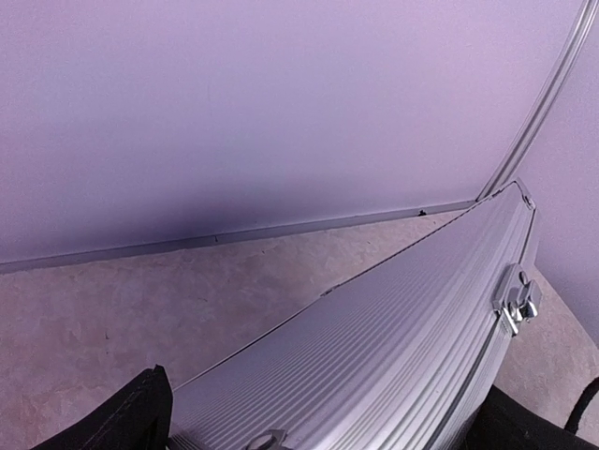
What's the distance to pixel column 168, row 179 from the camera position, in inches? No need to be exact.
13

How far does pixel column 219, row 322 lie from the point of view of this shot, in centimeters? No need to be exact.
31

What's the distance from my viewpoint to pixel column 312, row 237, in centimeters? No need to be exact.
44

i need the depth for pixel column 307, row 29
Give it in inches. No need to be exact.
11

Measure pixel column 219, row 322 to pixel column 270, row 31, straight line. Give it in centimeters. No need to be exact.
28

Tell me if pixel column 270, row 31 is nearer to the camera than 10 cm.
nope

